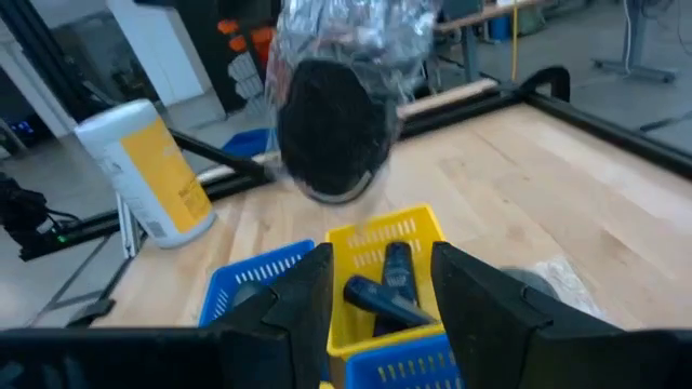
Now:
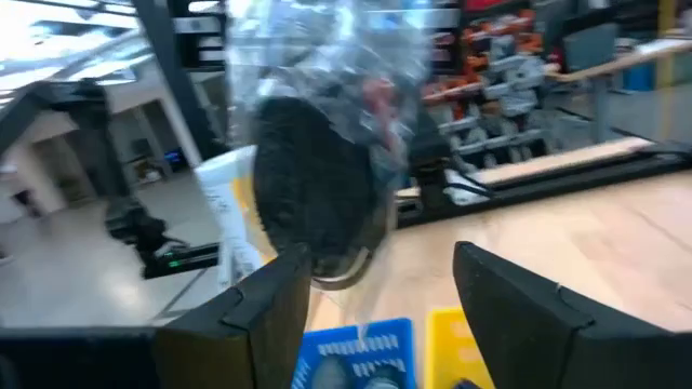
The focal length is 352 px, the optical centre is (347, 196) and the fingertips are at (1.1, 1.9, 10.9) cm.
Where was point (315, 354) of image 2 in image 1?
[232, 283]
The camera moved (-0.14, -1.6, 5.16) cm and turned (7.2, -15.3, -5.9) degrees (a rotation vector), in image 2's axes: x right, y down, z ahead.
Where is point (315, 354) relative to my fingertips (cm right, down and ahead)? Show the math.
Same point in image 1: (232, 283)
Lens distortion: small
With the camera's turn undone = (232, 283) rotated by (-7.2, 15.3, 5.9) degrees = (317, 318)
Shift in y = 318 - 354 = -36 px
Pixels from centre = 318 - 196 = 122 px
Depth = (focal length * move down - pixels from centre * move ahead) / shift = (352 * (-1.6) - 122 * 5.16) / (-36) = (-563.2 - 629.52) / (-36) = -1192.72 / (-36) = 33.1 cm
Right of the camera ~ -3.1 cm
Down from the camera ~ 15.0 cm
Offset = (right, down, depth) - fingertips = (-3.1, 15.0, 33.1) - (1.1, 1.9, 10.9) = (-4.2, 13.1, 22.2) cm
Would the fingertips close on that exact spot? no
